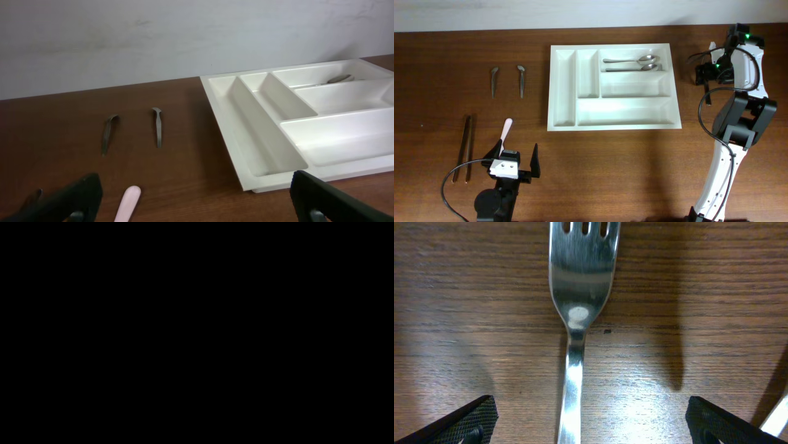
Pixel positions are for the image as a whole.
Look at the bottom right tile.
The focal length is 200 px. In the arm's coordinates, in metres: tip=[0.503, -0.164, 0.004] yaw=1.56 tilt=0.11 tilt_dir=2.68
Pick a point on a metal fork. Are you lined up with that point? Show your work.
Metal fork: pixel (578, 314)
Going straight down, the gripper lands at: (588, 393)
Gap right in the picture ≈ -0.004 m
Gap up in the picture ≈ 0.044 m
Picture right, in the arm's axes = (cos(yaw), sin(yaw)) = (cos(1.56), sin(1.56)) = (0.011, 1.000)
Picture up, in the arm's axes = (-sin(yaw), cos(yaw)) = (-1.000, 0.011)
Move = gap right · picture right + gap up · picture up = -0.004 · (0.011, 1.000) + 0.044 · (-1.000, 0.011) = (-0.044, -0.004) m
New position = tip + move = (0.503, -0.164) + (-0.044, -0.004) = (0.459, -0.168) m
Length of the move = √((-0.044)² + (-0.004)²) = 0.044 m
Lined up (within 0.02 m)? 0.044 ≥ 0.02, so no
